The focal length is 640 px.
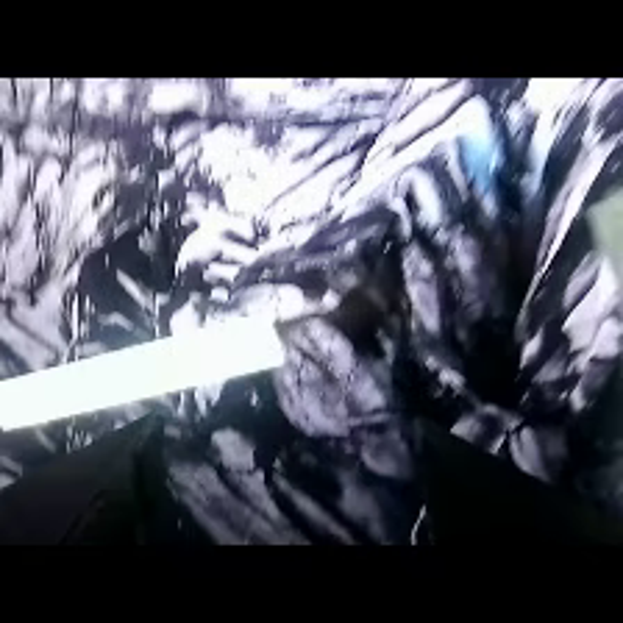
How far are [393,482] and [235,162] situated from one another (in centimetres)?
22.2

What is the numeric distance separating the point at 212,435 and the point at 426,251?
18.2 cm

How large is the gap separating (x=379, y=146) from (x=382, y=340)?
0.372 feet

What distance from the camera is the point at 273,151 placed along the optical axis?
0.38 meters

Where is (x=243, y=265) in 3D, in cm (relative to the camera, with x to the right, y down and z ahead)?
(-1.7, -5.0, 39.4)

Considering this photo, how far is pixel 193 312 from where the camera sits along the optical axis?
0.41 metres

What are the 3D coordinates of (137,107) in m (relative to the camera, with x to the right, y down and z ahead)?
(-0.081, -0.145, 0.387)

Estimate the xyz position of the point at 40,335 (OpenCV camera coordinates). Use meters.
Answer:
(-0.157, -0.007, 0.434)

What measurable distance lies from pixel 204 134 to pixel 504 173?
0.17 meters

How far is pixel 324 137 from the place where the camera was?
1.214ft

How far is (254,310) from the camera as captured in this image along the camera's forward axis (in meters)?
0.40

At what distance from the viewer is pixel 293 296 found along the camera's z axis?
1.284 ft

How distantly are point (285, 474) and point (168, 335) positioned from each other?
0.392ft

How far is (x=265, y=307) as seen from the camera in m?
0.40

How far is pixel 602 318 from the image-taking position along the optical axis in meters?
0.36

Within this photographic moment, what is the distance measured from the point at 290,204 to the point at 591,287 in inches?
6.92

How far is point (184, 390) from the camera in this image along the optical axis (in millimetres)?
422

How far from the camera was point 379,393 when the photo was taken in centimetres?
39.3
